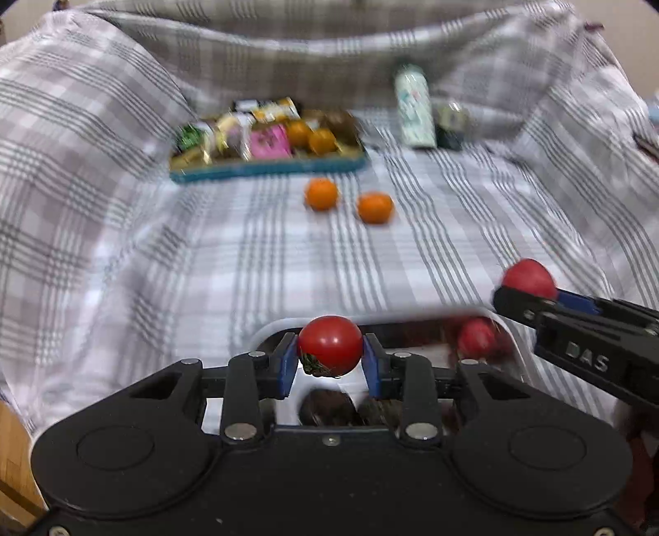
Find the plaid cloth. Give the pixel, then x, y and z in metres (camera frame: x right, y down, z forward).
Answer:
[206, 268], at (-0.132, 0.000, 0.302)

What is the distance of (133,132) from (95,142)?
82 millimetres

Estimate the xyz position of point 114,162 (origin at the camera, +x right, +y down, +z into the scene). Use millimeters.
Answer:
(-318, -154, 345)

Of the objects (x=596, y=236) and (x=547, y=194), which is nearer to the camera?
(x=596, y=236)

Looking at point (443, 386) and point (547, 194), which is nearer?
point (443, 386)

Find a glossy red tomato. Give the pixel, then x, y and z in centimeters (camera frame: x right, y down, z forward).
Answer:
(330,344), at (-0.1, 3.3, 13.2)

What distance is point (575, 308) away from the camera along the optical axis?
0.159 metres

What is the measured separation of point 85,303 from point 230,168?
26.8 centimetres

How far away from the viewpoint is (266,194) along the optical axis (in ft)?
1.305

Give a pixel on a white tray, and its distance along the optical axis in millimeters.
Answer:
[511, 342], 260 millimeters

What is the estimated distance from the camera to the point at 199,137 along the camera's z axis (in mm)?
422

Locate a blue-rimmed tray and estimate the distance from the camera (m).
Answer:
[268, 169], 0.419 m

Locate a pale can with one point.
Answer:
[414,107]

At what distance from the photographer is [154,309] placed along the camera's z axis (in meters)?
0.243

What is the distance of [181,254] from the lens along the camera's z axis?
0.310 metres

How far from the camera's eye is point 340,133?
45.1 cm

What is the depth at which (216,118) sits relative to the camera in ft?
1.658

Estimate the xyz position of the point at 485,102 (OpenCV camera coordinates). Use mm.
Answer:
(310, -338, 501)

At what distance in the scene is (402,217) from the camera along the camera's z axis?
1.244 feet

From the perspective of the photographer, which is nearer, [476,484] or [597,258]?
[476,484]

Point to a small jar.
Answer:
(451, 124)

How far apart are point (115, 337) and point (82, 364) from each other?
36 mm

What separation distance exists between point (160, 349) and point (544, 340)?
26.4 centimetres
